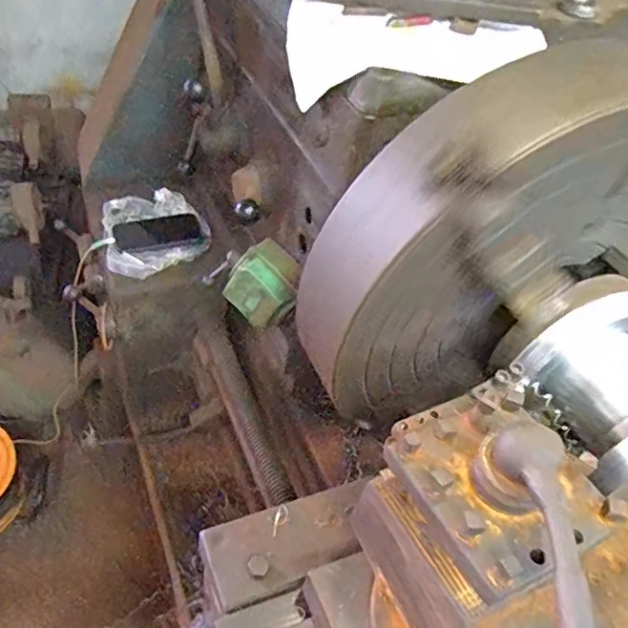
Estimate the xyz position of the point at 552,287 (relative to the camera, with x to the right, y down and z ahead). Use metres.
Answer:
(0.222, -0.023, 0.572)

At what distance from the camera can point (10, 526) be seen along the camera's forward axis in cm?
135.8

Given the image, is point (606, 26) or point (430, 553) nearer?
point (430, 553)

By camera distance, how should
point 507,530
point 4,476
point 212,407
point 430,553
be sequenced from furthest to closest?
point 4,476
point 212,407
point 430,553
point 507,530

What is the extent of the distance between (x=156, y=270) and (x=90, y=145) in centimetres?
35.8

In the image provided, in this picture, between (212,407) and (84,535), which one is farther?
(84,535)

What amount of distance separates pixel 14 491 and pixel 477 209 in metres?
1.35

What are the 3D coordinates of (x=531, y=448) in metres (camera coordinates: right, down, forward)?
(0.158, 0.099, 0.436)

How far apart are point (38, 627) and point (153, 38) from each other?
1277mm

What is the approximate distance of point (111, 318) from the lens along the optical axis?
1042mm

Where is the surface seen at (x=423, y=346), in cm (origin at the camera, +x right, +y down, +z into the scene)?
(11.6, 3.7, 64.0)

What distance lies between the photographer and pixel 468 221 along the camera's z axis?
0.50m

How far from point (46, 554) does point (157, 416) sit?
21.00 inches

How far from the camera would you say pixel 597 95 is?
20.13 inches

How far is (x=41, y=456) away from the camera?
1410 mm

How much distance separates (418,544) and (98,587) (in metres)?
1.07

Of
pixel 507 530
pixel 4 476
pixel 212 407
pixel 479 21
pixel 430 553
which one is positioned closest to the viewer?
pixel 507 530

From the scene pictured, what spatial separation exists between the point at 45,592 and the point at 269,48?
4.130 feet

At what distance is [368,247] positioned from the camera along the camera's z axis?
0.54 m

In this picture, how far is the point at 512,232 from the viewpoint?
52.4 cm

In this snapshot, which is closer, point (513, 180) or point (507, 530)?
point (507, 530)

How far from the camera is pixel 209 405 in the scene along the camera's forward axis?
1.09 metres

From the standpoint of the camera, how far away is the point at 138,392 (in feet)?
3.77
